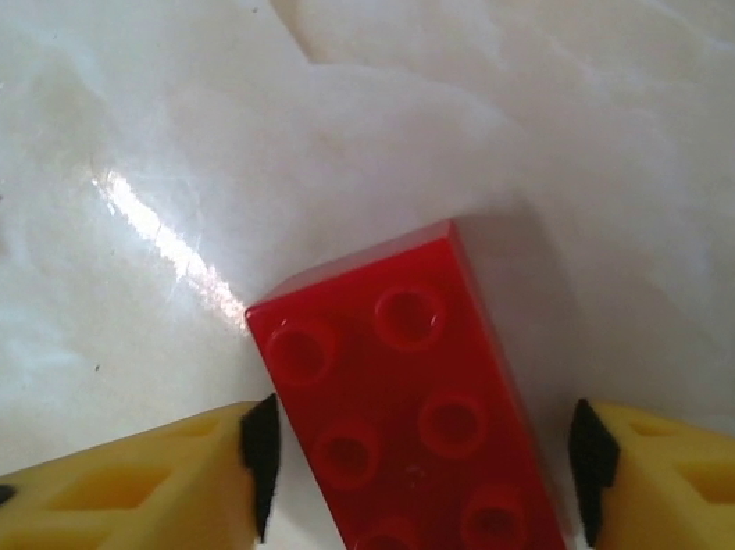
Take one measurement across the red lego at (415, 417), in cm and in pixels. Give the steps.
Real size ≈ 3.1 cm
Edge pixels: (308, 456), (510, 383)
Size in the image = √((510 − 308)² + (456 − 383)²) = 215 px
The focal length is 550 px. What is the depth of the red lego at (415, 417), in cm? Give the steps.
Depth = focal length × real size / size in the image = 550 × 3.1 / 215 = 7.9 cm
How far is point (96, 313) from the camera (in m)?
0.102
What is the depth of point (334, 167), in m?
0.093
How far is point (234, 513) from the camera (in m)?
0.074
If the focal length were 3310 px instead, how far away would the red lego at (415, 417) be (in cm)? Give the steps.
Depth = focal length × real size / size in the image = 3310 × 3.1 / 215 = 47.7 cm
